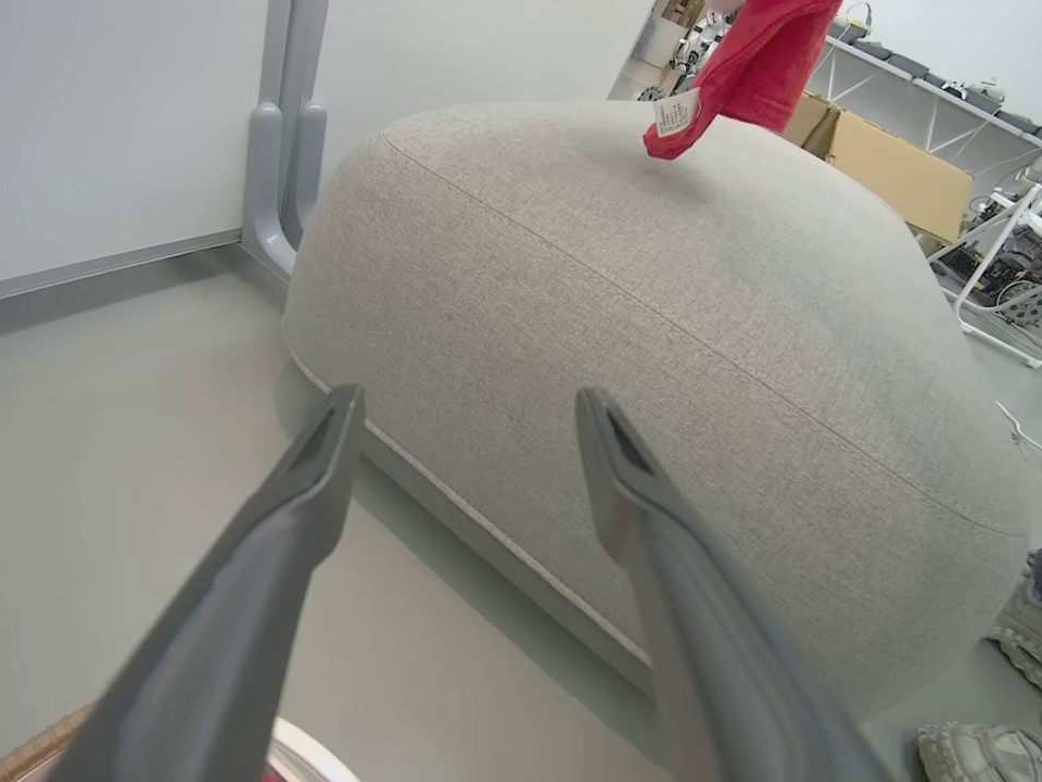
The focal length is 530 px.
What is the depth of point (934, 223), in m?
1.509
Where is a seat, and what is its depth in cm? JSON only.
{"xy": [682, 327], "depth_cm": 32.4}
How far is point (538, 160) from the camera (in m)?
0.395
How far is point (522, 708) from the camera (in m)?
0.449
